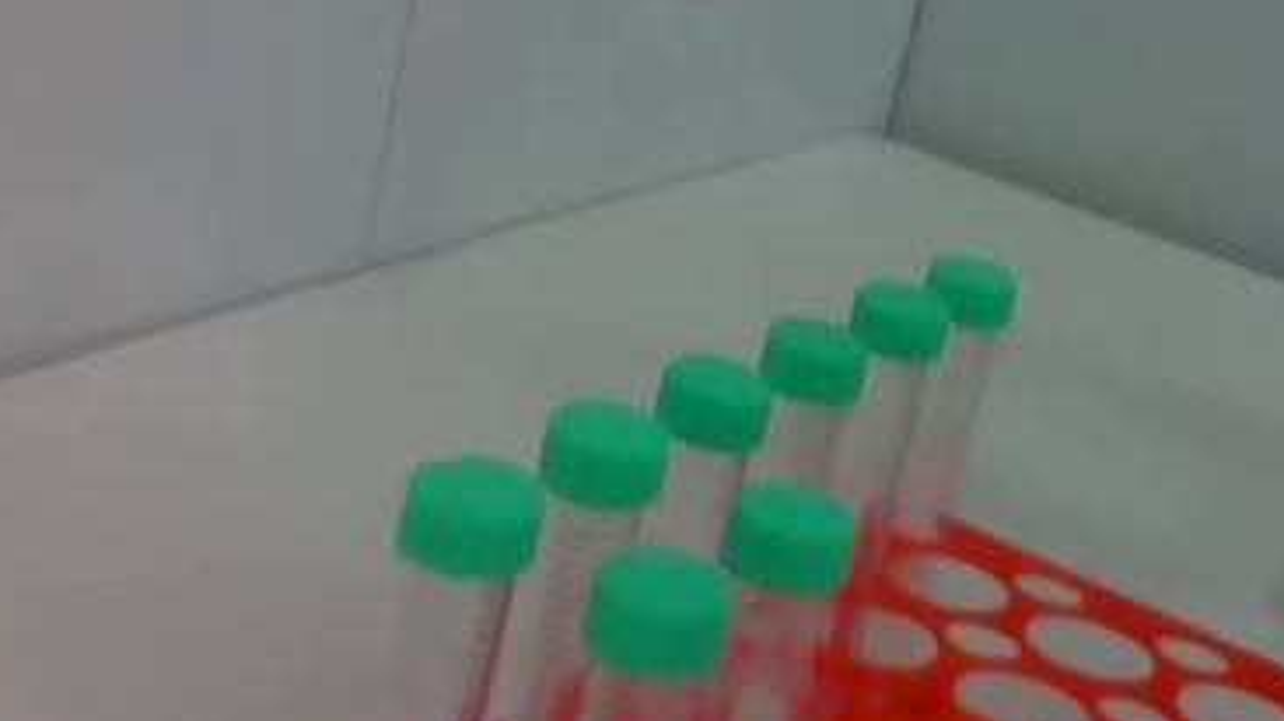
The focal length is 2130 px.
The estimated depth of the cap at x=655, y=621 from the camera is 0.30 meters.
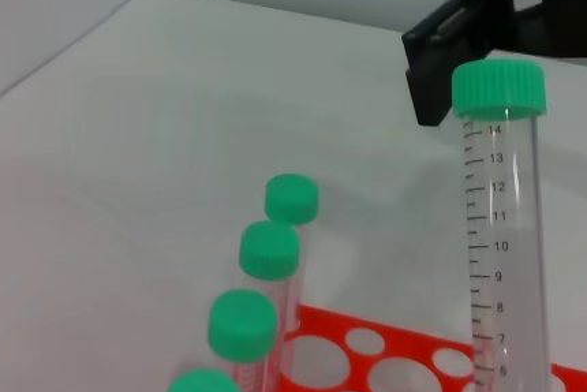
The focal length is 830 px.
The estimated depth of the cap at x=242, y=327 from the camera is 0.24 meters.
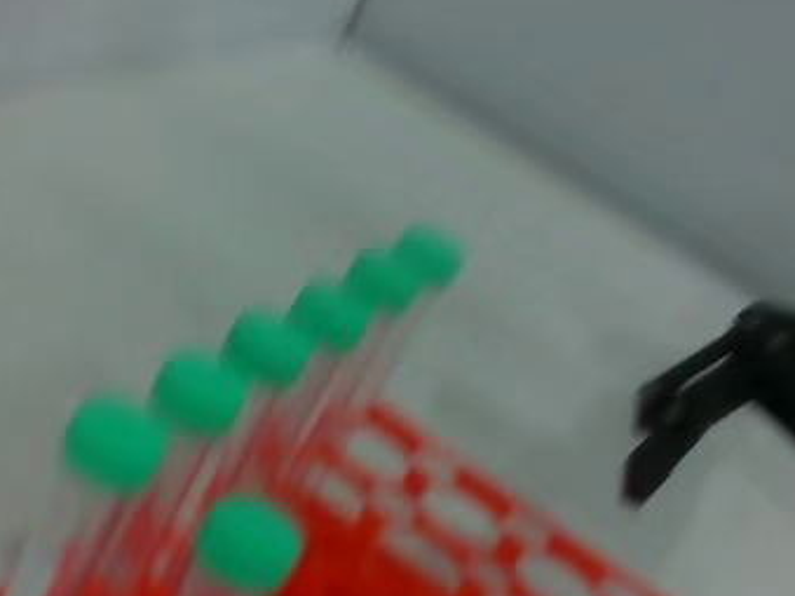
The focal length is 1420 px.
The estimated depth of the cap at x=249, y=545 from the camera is 0.28 meters.
